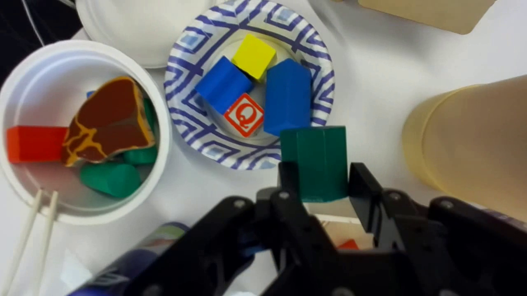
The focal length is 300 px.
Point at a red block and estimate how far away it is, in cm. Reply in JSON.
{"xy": [37, 144], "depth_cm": 25.2}
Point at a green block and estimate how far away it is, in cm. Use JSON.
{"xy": [317, 162], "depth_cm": 16.8}
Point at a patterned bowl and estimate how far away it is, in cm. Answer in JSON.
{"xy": [178, 78], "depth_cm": 26.7}
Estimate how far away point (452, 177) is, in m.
0.22
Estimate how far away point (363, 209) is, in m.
0.14
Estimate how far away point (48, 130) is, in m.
0.26
